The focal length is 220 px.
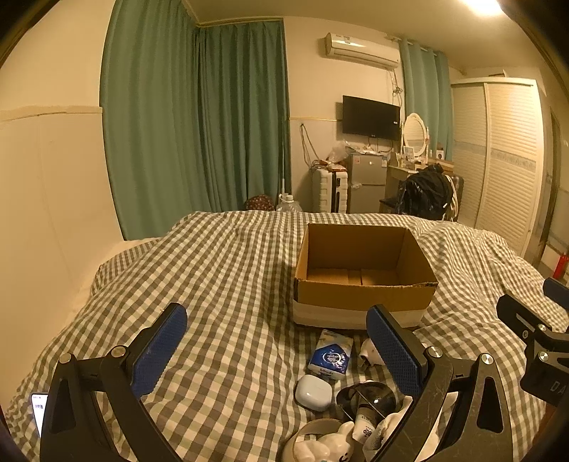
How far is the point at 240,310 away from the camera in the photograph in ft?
1.033

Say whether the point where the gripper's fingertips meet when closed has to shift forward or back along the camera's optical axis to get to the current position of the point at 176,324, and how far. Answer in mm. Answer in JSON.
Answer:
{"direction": "back", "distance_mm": 35}

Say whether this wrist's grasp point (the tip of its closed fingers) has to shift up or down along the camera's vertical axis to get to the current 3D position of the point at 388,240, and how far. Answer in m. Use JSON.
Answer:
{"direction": "up", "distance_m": 0.040}

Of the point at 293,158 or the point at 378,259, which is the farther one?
the point at 293,158

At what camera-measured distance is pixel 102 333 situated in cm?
18.7

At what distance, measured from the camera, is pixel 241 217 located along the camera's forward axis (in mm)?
612

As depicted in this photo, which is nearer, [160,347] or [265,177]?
[160,347]

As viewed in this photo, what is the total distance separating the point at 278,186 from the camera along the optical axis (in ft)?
7.728

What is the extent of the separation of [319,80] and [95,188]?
2249 millimetres

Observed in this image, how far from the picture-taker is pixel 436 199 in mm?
1176

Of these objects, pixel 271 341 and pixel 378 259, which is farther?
pixel 378 259

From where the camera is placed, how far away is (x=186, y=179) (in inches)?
63.12

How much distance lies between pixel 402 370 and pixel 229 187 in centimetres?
239.6

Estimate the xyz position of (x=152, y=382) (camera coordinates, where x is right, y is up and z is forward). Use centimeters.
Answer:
(-4.9, -5.5, 6.3)

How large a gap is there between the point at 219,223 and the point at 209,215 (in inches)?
1.34

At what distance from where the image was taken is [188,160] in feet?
5.389

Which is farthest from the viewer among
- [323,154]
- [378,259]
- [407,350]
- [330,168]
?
[323,154]

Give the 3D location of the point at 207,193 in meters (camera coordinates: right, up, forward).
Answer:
(-0.741, 0.533, 2.213)

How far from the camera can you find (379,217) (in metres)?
0.623

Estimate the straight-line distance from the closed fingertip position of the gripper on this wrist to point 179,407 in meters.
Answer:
0.140

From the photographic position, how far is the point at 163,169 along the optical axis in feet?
3.896

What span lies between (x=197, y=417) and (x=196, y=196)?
1974 mm

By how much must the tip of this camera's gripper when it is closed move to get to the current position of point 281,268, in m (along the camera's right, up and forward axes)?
(0.010, -0.016, 0.321)

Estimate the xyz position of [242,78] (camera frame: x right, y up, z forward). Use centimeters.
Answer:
(-36.2, 174.5, 180.4)

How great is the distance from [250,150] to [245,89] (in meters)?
0.701

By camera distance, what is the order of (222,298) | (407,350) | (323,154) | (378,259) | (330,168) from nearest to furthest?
(407,350)
(222,298)
(378,259)
(330,168)
(323,154)

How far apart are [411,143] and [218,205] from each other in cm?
235.9
